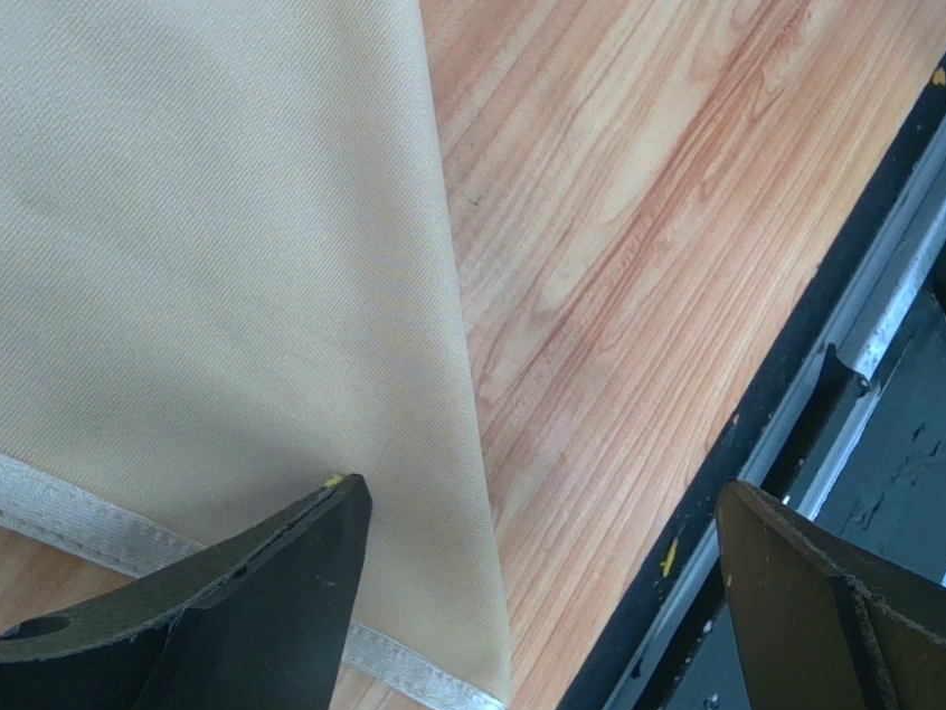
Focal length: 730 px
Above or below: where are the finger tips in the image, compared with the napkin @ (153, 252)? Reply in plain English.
The finger tips appear below the napkin @ (153, 252) in the image.
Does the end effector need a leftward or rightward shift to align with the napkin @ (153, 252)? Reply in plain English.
It's left for the napkin @ (153, 252).
